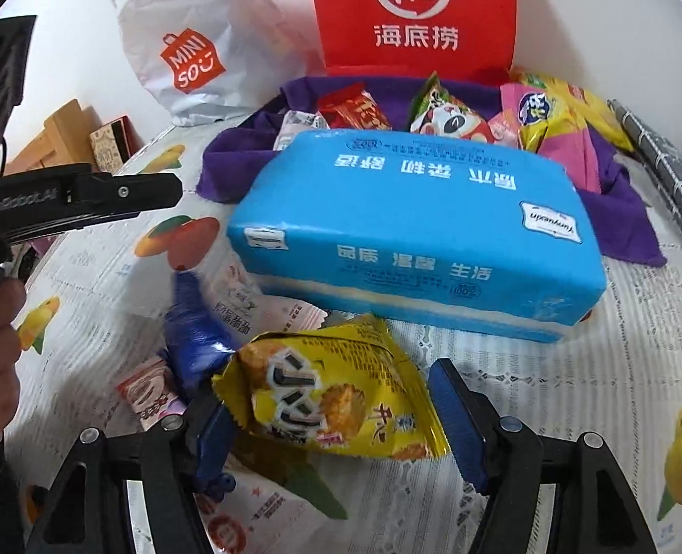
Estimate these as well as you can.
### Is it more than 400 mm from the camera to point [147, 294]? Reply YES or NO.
NO.

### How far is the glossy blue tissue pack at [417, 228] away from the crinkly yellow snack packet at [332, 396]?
62 mm.

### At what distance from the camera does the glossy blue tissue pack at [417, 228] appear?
102 mm.

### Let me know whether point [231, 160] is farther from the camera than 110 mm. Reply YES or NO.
YES.

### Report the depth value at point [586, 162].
168 mm.

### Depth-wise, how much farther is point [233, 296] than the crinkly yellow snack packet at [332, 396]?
62 mm.

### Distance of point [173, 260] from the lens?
193 mm.

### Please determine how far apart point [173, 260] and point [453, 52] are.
343 mm.

